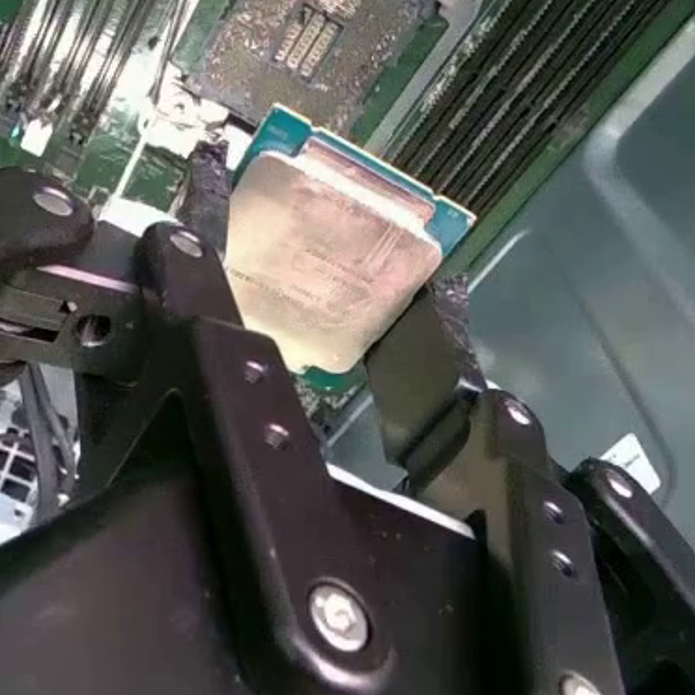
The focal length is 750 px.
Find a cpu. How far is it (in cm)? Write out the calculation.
Location: (331, 240)
Edges: (229, 205), (406, 306)
Size in pixels = √((406 − 229)² + (306 − 205)²) = 204 px
Actual size ≈ 4.1 cm
Distance = focal length × actual size / size in pixels = 750 × 4.1 / 204 = 15.1 cm
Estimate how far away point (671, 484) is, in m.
0.178
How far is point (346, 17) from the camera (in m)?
0.245
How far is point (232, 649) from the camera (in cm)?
6.2
